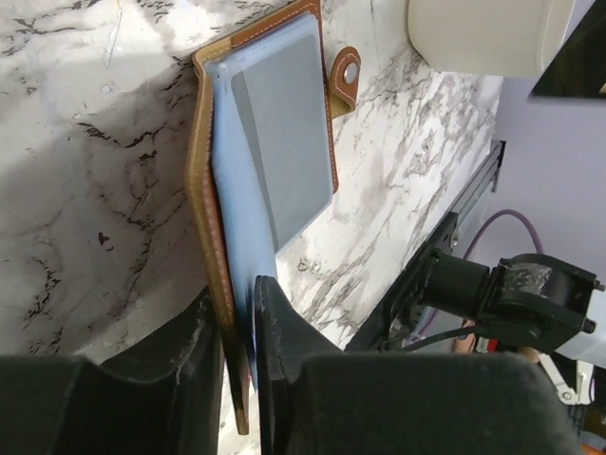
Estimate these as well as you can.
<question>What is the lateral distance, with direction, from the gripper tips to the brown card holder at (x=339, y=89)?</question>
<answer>Right 4.3 cm.</answer>
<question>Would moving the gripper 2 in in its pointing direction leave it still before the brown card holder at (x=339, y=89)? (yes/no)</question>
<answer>Yes.</answer>
